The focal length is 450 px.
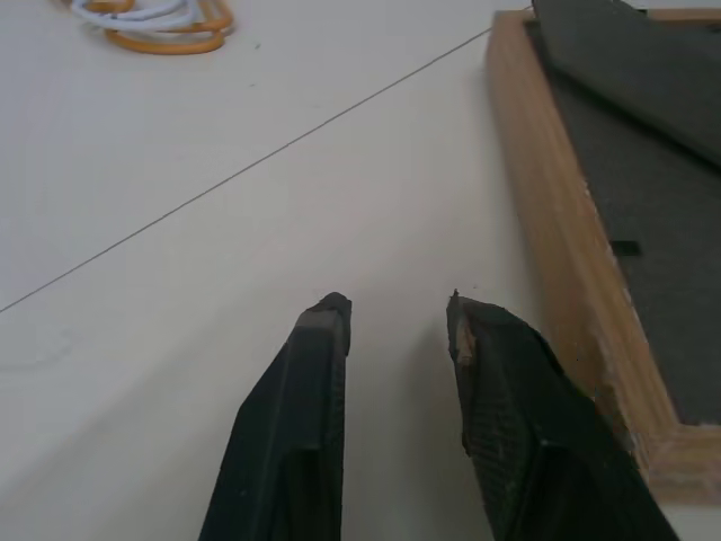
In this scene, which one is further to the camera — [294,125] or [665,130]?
[294,125]

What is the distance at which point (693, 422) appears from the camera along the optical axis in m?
0.077

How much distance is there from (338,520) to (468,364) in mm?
34

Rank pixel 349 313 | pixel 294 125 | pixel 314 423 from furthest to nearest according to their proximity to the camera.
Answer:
1. pixel 294 125
2. pixel 349 313
3. pixel 314 423

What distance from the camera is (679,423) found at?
2.96 inches

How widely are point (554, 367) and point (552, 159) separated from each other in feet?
0.237

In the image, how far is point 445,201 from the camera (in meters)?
0.158

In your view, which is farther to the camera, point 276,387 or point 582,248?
point 582,248

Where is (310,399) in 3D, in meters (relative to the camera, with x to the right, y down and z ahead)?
(-0.007, 0.019, 0.065)

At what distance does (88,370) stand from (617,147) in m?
0.165

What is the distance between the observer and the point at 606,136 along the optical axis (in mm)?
130

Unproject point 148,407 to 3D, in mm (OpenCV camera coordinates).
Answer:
(-56, 36, 116)

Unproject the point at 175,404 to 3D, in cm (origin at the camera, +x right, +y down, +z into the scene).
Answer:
(-4.9, 3.5, 11.6)

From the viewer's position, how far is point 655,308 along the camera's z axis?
91 millimetres

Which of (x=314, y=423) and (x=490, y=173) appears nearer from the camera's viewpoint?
(x=314, y=423)

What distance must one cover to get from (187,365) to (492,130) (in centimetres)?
14.7

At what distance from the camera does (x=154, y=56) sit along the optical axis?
0.767 feet

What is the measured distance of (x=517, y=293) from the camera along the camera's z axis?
5.20 inches

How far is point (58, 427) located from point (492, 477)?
107 millimetres

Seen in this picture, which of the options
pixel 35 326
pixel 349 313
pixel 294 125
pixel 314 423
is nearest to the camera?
pixel 314 423

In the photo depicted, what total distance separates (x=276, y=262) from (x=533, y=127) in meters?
0.089

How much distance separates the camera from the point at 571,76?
0.139m

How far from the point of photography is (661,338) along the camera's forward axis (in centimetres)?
8.5
